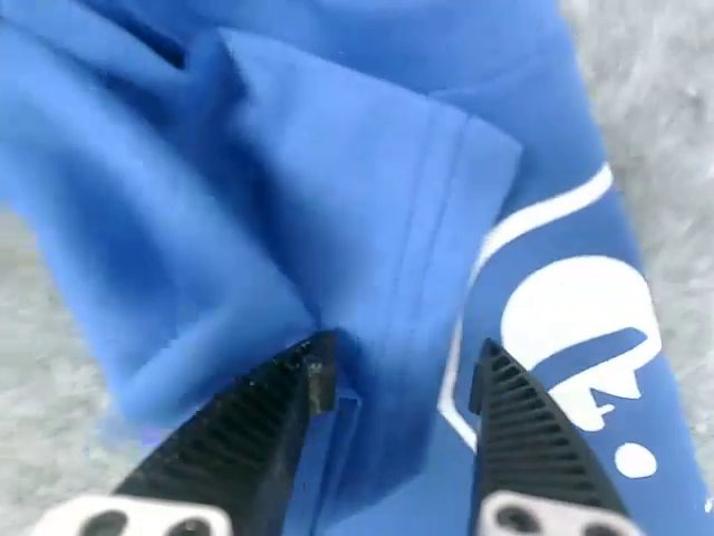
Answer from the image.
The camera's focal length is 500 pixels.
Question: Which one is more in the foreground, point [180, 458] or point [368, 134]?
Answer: point [180, 458]

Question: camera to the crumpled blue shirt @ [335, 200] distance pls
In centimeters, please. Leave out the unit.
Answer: 11.7

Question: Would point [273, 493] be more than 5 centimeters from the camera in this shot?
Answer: Yep

